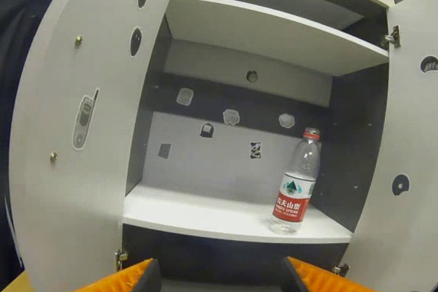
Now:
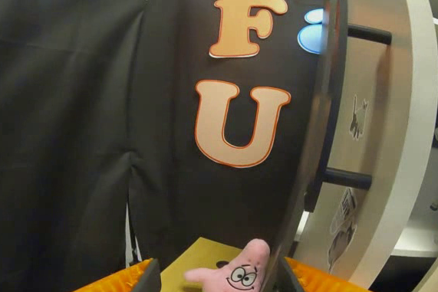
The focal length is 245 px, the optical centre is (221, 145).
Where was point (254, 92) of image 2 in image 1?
hidden
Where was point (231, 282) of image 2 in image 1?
hidden
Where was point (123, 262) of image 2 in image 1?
[15, 258]
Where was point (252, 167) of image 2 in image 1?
hidden
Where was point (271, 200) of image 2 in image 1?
hidden
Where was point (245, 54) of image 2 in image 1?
hidden
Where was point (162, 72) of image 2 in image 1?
hidden
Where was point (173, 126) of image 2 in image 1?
hidden
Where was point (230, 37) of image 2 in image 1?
hidden
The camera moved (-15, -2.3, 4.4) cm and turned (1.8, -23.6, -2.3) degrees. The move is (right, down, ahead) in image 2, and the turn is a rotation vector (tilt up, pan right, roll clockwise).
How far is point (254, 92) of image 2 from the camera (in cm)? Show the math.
Same point in image 1: hidden, so can't triangulate
Depth ≈ 77.1 cm
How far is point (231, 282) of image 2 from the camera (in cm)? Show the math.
Same point in image 1: hidden, so can't triangulate
Depth ≈ 44.2 cm
